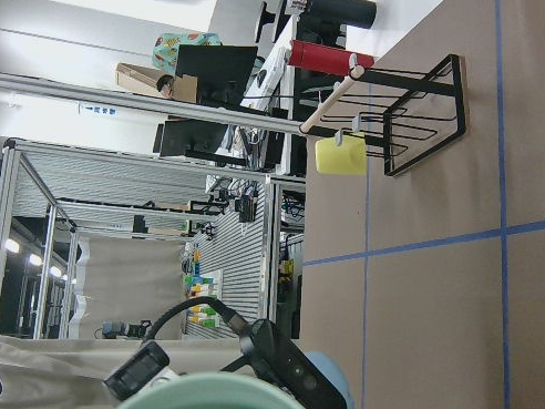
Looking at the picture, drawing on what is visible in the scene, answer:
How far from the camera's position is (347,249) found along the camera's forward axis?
3.687 ft

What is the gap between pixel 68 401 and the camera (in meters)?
1.790

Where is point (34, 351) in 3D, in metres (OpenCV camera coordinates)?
(-0.812, 0.505, 1.779)

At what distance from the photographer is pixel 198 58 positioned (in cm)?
207.1

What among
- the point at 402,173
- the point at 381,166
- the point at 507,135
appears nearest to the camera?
the point at 507,135

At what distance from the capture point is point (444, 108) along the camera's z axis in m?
0.795

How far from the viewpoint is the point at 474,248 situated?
69.7 centimetres

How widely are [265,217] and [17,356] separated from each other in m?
0.996

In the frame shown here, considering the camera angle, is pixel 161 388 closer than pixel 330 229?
Yes

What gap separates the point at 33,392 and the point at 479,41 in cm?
172.3

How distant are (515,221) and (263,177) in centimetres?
150.7

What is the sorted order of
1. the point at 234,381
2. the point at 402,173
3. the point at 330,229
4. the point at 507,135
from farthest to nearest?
the point at 330,229, the point at 402,173, the point at 507,135, the point at 234,381

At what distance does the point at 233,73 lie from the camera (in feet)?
7.129

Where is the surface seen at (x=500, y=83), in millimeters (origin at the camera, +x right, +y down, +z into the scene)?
(307, -163, 678)

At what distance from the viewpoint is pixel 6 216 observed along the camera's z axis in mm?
1800

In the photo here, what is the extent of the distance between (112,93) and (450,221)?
0.944m

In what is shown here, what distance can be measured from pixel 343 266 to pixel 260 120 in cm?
50.2

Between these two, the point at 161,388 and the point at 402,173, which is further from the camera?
the point at 402,173

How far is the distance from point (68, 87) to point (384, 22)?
81.2 centimetres

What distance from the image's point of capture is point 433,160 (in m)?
0.818

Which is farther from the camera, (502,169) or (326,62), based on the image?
(326,62)

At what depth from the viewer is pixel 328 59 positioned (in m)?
1.297

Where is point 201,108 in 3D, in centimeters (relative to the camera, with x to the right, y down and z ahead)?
(-18.8, -25.5, 136.4)
